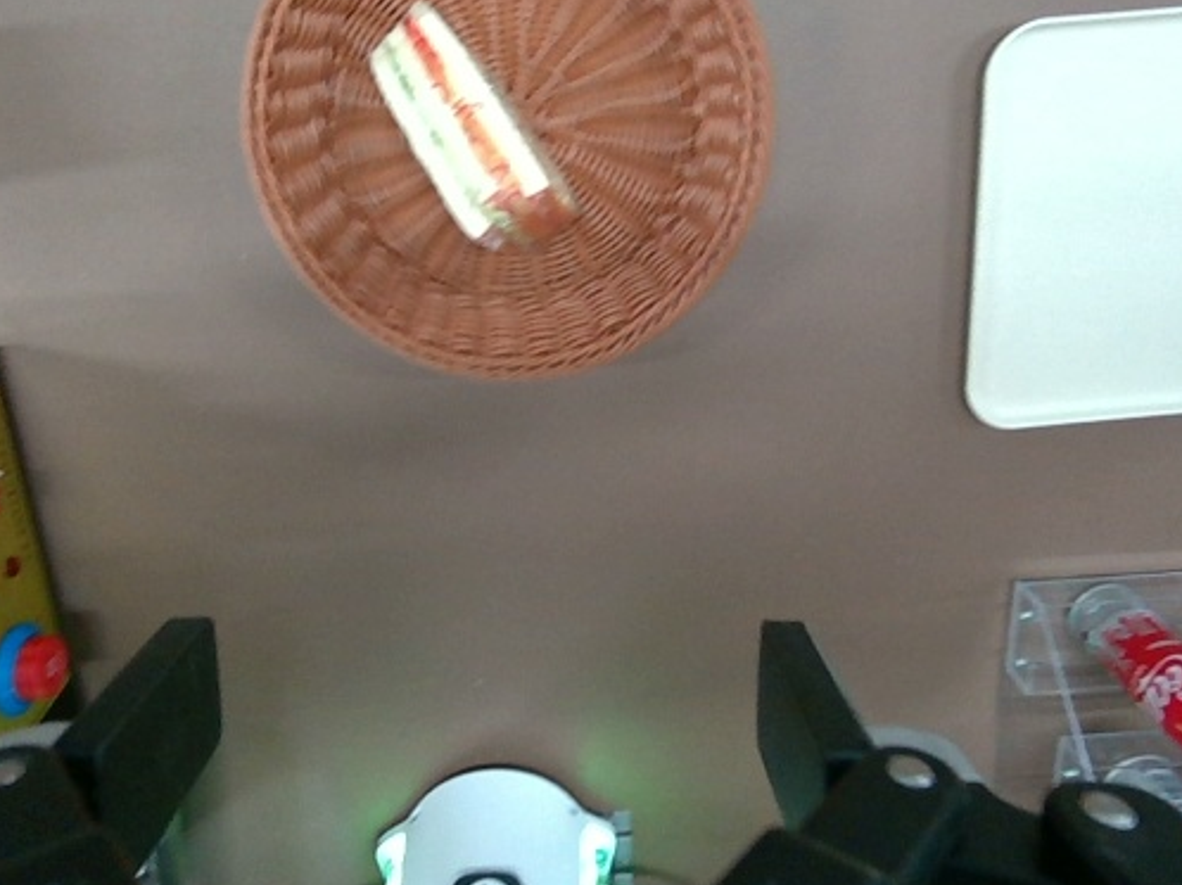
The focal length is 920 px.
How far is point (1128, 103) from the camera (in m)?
0.564
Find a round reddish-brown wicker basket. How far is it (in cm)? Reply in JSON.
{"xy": [632, 236], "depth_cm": 57.1}
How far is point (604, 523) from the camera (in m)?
0.651
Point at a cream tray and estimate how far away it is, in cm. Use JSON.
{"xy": [1152, 209], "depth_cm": 58.5}
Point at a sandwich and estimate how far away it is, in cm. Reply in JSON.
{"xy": [468, 126], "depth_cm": 46.7}
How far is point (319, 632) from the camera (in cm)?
67.6
